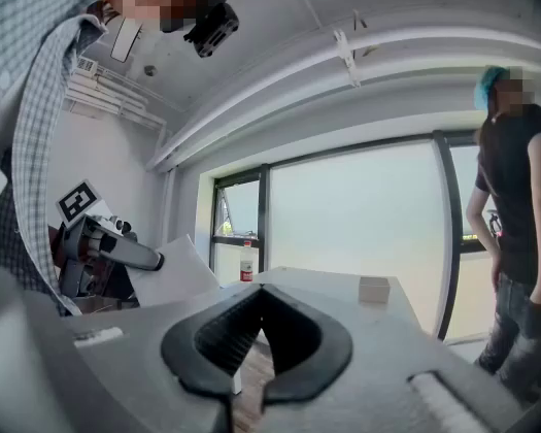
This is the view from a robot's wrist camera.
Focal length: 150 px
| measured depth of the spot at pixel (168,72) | 148.3 cm |
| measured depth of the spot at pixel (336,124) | 104.7 cm |
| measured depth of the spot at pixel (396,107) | 79.6 cm |
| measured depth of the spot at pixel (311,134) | 115.7 cm |
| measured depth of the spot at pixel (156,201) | 231.6 cm |
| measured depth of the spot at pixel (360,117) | 94.7 cm |
